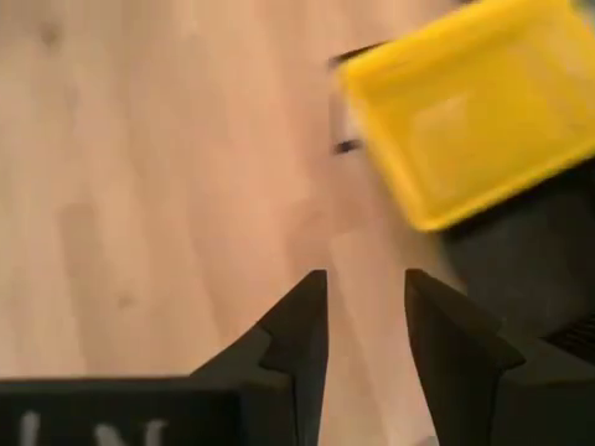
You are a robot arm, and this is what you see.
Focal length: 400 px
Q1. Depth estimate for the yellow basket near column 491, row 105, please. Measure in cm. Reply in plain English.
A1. 28.5 centimeters, roughly.

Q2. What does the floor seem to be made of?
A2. Wood or wood-look boards

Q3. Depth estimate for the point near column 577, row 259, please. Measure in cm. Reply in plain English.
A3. I'd estimate 26.9 centimeters.

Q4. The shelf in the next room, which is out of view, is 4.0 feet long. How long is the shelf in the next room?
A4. 4.0 feet

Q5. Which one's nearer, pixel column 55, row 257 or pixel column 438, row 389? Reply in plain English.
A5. Pixel column 438, row 389 is in front.

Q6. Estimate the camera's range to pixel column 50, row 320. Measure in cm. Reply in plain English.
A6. Looks like 45.3 centimeters.

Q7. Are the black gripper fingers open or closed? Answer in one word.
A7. Open

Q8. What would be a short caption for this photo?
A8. Blurry view of a yellow basket

